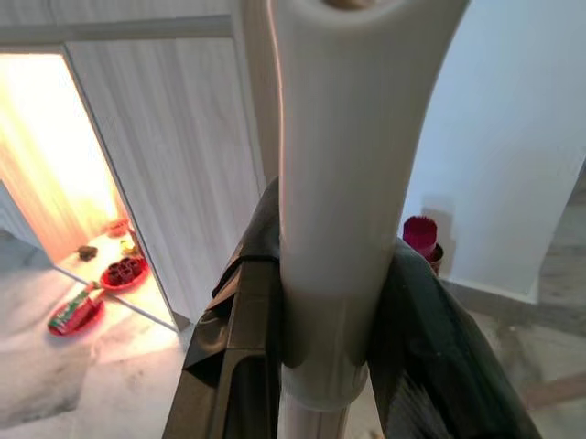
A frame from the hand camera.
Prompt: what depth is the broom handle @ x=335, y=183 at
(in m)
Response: Roughly 0.058 m.

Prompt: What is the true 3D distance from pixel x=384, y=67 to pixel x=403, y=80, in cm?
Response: Just about 0.4 cm.

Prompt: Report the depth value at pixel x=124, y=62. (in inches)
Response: It's about 22.9 in away.

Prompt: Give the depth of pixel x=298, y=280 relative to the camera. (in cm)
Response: Pixel x=298, y=280 sits about 6.8 cm away.

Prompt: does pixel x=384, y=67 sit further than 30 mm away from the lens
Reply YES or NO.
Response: YES.

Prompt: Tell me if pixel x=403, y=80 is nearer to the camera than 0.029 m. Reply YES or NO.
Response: NO.

